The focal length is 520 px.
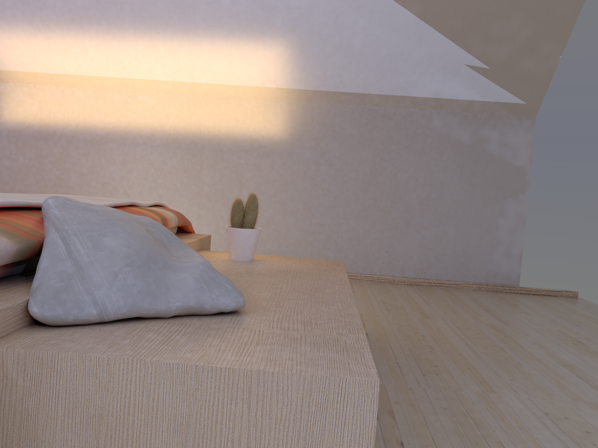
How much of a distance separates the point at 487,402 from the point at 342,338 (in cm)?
78

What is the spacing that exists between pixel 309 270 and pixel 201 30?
6.86ft

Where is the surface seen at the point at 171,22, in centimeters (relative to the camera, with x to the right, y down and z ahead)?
(-81, -129, 331)

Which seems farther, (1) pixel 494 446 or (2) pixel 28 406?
(1) pixel 494 446

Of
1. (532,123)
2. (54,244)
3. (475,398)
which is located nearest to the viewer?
(54,244)

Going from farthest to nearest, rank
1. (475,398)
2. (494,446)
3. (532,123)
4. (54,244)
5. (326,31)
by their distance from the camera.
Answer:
(532,123)
(326,31)
(475,398)
(494,446)
(54,244)

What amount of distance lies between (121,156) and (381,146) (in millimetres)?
1864

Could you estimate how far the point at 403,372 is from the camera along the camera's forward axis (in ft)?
5.87

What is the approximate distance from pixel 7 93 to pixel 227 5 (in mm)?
1806

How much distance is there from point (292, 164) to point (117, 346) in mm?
2876

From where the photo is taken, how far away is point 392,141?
3640 millimetres

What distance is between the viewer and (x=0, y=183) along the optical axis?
3.79 m

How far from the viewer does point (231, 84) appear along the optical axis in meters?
3.60

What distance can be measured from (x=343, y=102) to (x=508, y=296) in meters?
1.74

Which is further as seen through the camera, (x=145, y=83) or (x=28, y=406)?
(x=145, y=83)

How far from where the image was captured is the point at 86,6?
129 inches

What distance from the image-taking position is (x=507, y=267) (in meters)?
3.65

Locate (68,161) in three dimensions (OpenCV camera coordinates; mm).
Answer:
(-1671, -455, 3757)

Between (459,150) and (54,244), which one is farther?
(459,150)

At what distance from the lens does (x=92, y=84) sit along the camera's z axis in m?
3.70

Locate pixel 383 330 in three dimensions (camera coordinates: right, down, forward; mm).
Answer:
(385, 483, 2346)

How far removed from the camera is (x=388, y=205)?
3.67m

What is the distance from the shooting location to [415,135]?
363cm
